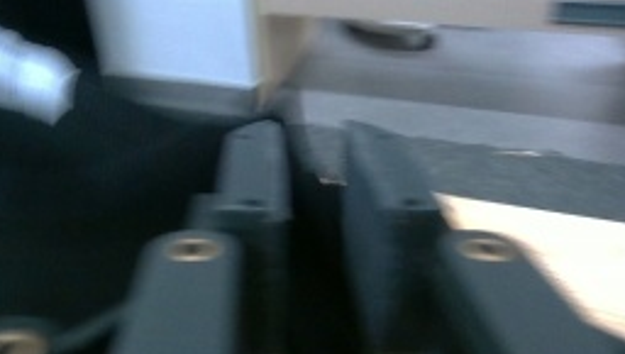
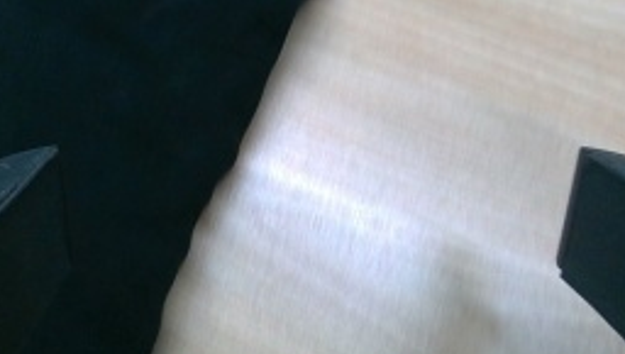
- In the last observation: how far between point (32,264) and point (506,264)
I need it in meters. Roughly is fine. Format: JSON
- {"answer_m": 0.1}
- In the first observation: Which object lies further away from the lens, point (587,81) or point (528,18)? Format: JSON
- {"answer": "point (587,81)"}
